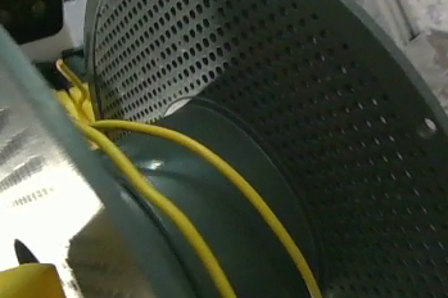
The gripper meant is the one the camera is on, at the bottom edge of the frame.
The TCP must translate sideways to align with the perforated flange at pixel (203, 13), by 1.0 inches to the left.
Looking down the gripper's axis, the fingertips are behind the perforated flange at pixel (203, 13) by 2.5 inches.
